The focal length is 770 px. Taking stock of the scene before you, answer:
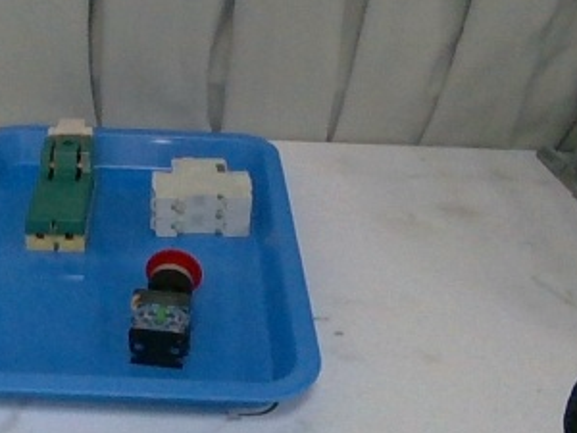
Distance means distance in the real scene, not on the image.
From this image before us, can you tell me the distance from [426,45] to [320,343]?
319 millimetres

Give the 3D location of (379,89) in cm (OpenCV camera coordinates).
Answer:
(8.1, -11.6, 72.1)

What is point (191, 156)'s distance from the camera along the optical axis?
2.219 ft

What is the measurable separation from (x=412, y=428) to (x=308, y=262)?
6.51 inches

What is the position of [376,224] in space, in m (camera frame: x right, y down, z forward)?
(0.069, 0.006, 0.640)

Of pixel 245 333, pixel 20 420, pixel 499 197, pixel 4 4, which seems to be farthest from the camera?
pixel 499 197

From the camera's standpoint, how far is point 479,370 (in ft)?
1.653

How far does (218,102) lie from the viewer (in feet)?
2.359

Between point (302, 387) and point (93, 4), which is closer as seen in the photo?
point (302, 387)

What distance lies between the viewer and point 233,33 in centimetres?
66.2

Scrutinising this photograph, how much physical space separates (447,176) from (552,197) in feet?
0.294

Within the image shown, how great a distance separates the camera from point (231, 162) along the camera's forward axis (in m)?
0.672

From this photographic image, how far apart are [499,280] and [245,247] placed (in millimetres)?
187

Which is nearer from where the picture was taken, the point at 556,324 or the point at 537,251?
the point at 556,324

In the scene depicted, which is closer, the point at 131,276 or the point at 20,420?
the point at 20,420

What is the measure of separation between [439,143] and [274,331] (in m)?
0.343

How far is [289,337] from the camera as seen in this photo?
46.9cm

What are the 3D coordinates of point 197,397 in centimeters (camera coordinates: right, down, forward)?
(-4.9, 9.7, 41.0)

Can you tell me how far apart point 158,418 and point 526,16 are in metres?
0.465

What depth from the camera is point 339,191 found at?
68.1 cm

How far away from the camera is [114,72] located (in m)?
0.675

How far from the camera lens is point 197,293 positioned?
53.3cm

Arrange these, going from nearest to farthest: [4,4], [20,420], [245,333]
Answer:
[20,420] < [245,333] < [4,4]
